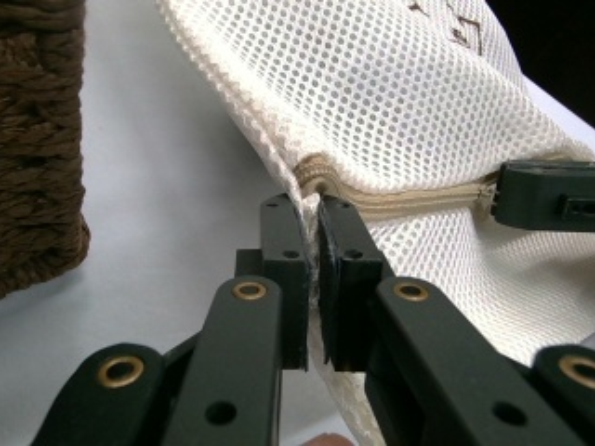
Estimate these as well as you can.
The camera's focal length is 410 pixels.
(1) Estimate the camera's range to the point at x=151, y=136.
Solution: Roughly 16.3 centimeters.
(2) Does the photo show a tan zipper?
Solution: yes
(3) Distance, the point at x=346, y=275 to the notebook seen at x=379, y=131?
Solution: The camera can't see the notebook from here.
